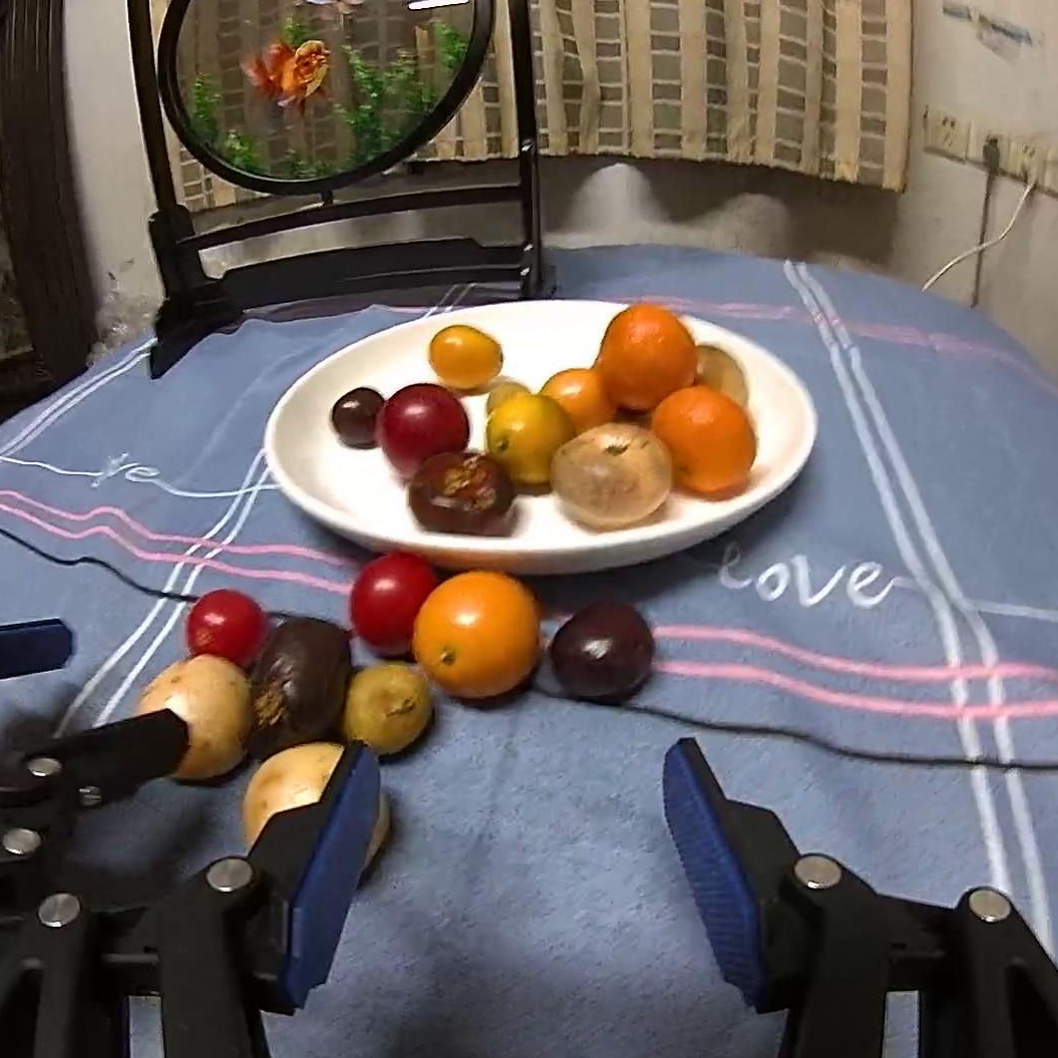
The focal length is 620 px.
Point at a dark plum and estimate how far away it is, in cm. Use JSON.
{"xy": [602, 649], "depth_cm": 17.3}
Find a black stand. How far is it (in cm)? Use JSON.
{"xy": [344, 273], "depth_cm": 45.5}
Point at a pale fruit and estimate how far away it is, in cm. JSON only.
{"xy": [289, 781], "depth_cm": 13.2}
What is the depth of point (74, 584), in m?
0.239
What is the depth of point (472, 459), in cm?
23.1
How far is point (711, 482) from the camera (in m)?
0.229
